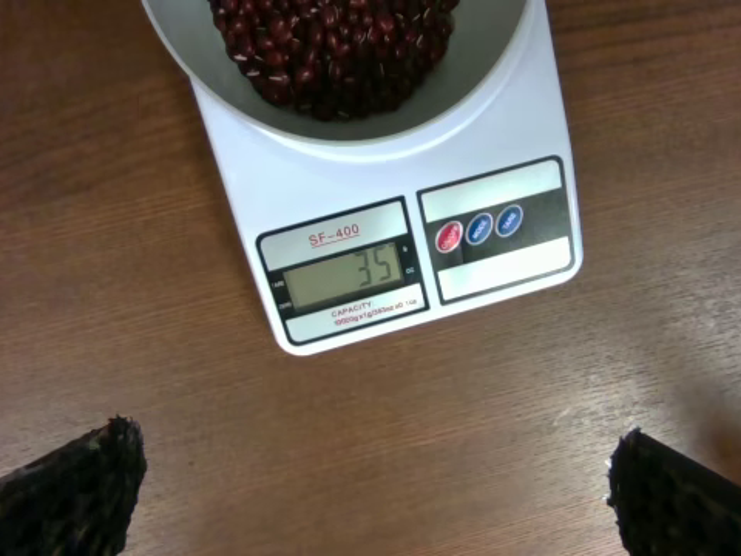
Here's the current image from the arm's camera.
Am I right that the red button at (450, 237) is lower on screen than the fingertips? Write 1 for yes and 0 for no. 0
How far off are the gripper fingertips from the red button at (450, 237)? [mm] 148
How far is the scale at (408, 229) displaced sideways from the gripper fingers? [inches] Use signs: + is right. +0.4
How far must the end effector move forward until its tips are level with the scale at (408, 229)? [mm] 142
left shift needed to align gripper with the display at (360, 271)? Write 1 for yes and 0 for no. 1
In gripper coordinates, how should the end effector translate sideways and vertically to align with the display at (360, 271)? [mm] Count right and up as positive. [-11, -25]
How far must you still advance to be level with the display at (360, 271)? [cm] 13.6
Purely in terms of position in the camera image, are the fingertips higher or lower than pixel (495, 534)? higher
